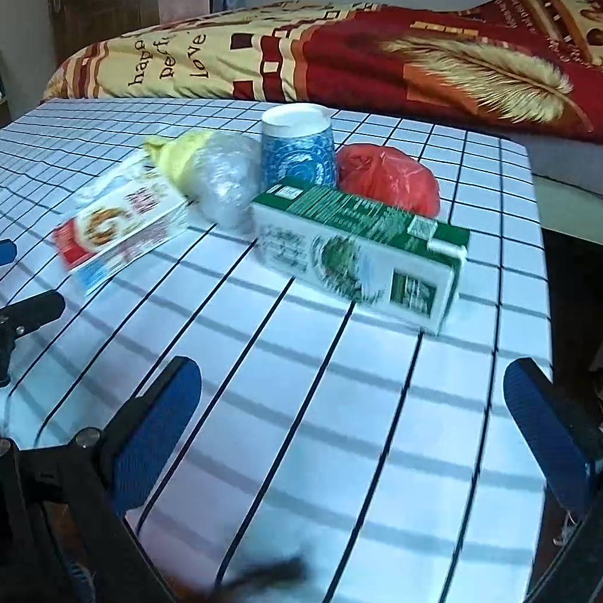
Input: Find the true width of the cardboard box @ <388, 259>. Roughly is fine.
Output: approx. 6 cm
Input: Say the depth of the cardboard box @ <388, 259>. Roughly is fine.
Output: approx. 19 cm
